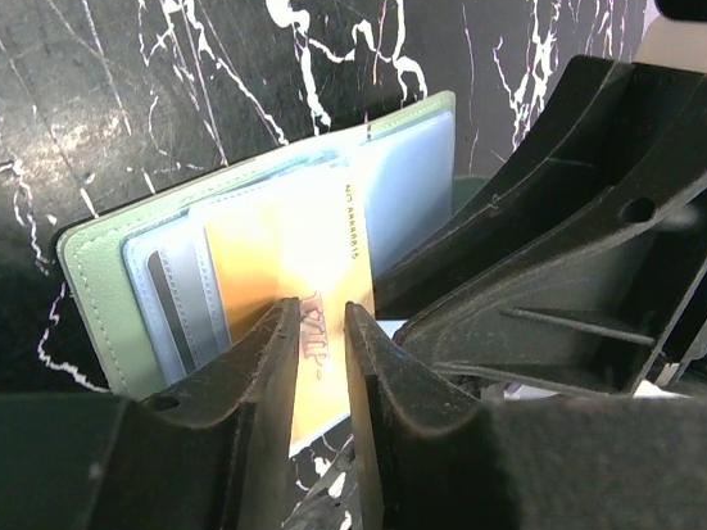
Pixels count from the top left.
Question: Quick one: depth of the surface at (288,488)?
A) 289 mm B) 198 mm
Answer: B) 198 mm

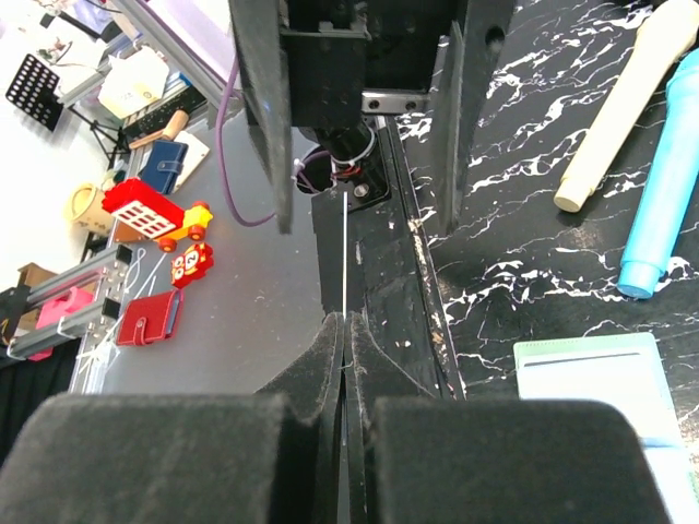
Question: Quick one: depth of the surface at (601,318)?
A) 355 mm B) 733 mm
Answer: A) 355 mm

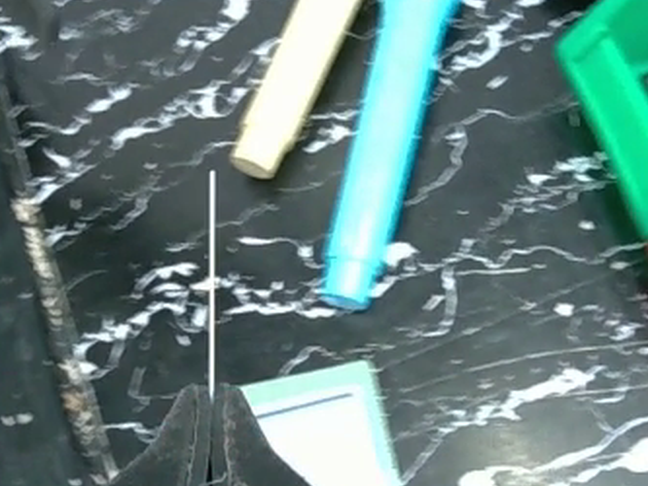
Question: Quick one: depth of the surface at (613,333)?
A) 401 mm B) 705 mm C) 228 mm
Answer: A) 401 mm

